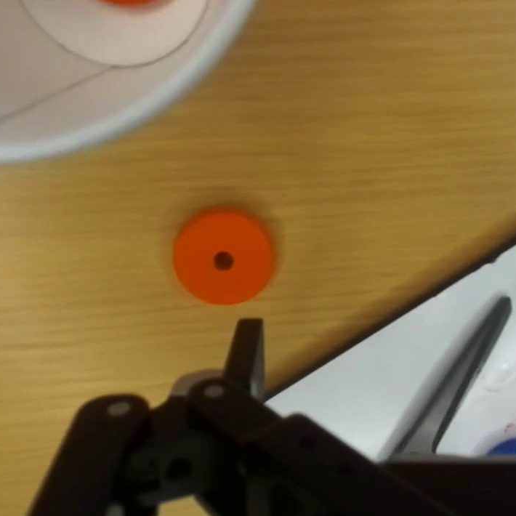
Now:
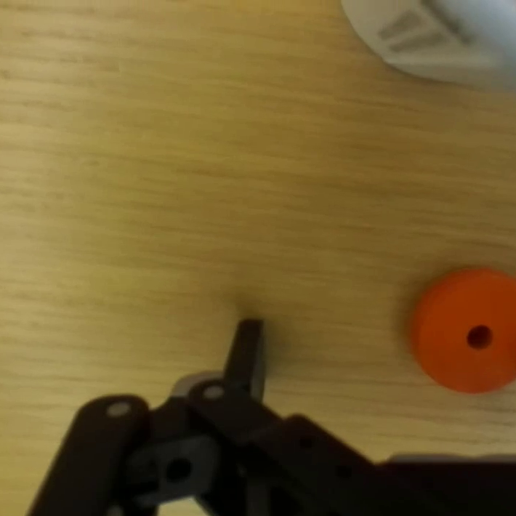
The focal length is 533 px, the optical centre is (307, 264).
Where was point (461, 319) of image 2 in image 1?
[206, 249]
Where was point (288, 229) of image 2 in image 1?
[57, 201]
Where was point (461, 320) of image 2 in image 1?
[207, 250]
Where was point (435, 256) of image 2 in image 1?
[182, 204]
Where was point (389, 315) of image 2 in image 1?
[159, 255]
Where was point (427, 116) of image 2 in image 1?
hidden
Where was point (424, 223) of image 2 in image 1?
[165, 179]
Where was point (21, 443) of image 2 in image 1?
out of view
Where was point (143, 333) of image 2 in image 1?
out of view
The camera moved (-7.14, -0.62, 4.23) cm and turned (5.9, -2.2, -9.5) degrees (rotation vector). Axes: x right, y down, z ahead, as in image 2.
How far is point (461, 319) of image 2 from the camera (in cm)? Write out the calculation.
Same point in image 1: (206, 249)
Lens distortion: small
Without the rotation = (206, 249) rotated by (-5.9, 2.2, 9.5) degrees = (226, 289)
Disparity in x = 226 - 461 = -235 px
Pixels from centre = 226 - 307 = -81 px
Depth = (focal length * move right - pixels from centre * move ahead) / disparity = (533 * (-7.14) - (-81) * 4.23) / (-235) = (-3805.62 - (-342.63)) / (-235) = -3462.99 / (-235) = 14.7 cm
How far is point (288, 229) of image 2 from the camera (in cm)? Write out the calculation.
Same point in image 1: (57, 201)
Lens distortion: small
Without the rotation = (57, 201) rotated by (-5.9, 2.2, 9.5) degrees = (93, 219)
Disparity in x = 93 - 288 = -195 px
Pixels from centre = 93 - 307 = -214 px
Depth = (focal length * move right - pixels from centre * move ahead) / disparity = (533 * (-7.14) - (-214) * 4.23) / (-195) = (-3805.62 - (-905.22)) / (-195) = -2900.4 / (-195) = 14.9 cm
